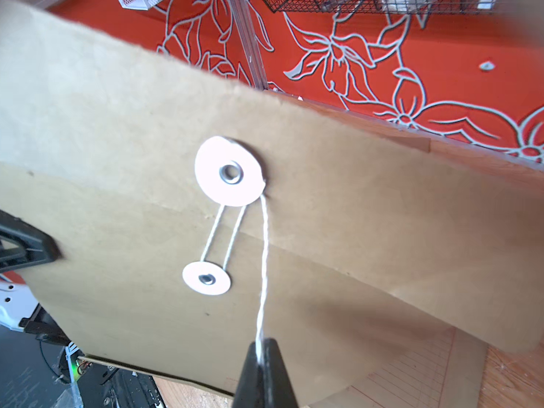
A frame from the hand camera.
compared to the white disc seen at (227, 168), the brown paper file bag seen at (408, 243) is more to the right in this shot.
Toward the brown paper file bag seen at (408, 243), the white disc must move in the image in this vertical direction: down.
